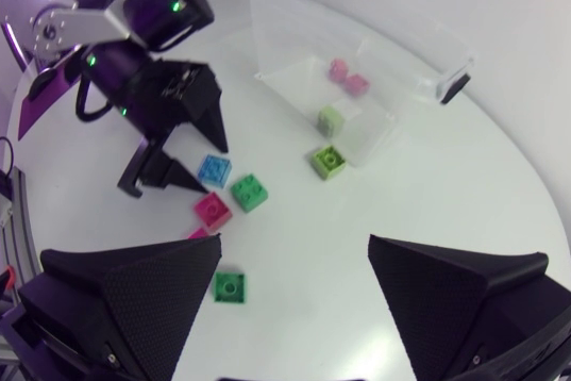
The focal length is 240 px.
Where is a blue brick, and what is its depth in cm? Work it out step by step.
Position in the image: (214, 169)
Edge pixels: (210, 185), (218, 157)
Span in the image = sqrt((218 - 210)**2 + (185 - 157)**2) = 29 px
Physical span ~ 3.5 cm
Distance = focal length * physical span / span in the image = 240 * 3.5 / 29 = 29.0 cm
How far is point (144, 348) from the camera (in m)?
0.04
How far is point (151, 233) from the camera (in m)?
0.25
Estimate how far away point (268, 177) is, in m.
0.30
